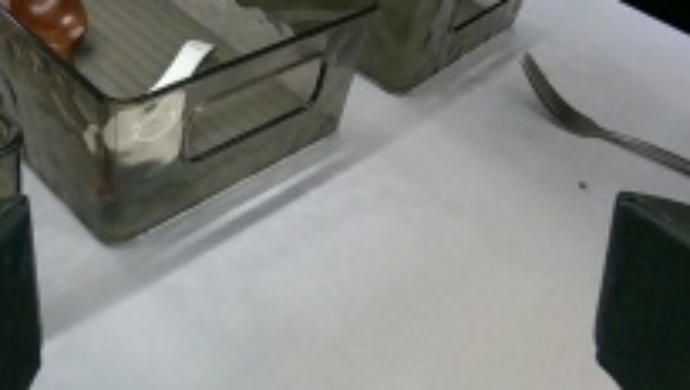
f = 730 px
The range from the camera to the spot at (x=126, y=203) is 28.3 cm.
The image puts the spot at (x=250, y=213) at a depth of 33.2 cm.
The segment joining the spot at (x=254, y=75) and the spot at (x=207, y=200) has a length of 6.6 cm.
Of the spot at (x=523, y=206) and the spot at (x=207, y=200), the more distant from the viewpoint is the spot at (x=523, y=206).
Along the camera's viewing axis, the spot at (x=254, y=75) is 29.6 cm out.
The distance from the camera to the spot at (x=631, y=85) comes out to 50.1 cm.
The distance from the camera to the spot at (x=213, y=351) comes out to 27.4 cm.
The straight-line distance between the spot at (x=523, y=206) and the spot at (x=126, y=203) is 20.3 cm.
